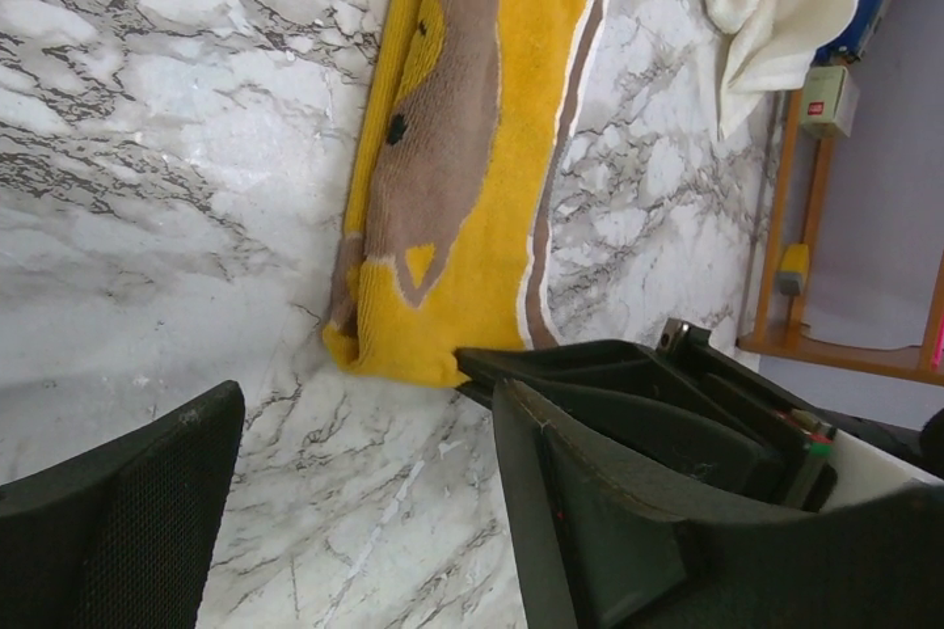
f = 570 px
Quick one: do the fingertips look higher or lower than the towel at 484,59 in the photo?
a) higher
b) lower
b
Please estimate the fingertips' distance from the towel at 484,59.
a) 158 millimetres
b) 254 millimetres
a
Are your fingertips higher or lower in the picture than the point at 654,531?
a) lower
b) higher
b
